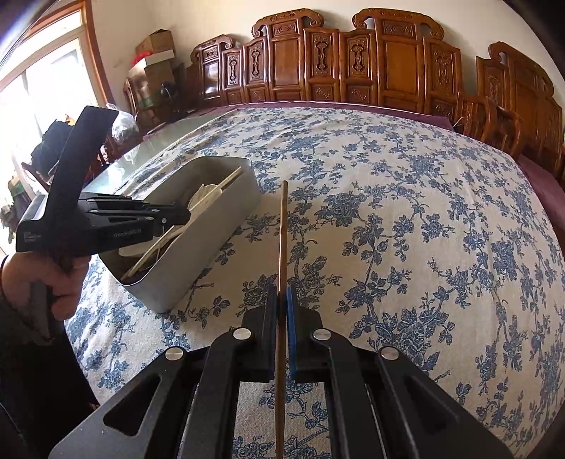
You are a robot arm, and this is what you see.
The distance between the lens and the tray seen at column 212, row 226 is 0.21 metres.
Checking pixel column 198, row 306 against the blue floral cloth seen at column 406, row 219, the farther from the camera turns out to be the blue floral cloth seen at column 406, row 219.
The picture puts pixel column 205, row 183 at a depth of 0.32 metres.
The camera sees pixel column 359, row 339 at a depth of 0.15 metres.
From where the picture was taken, pixel column 218, row 58 is about 1.24 metres away.
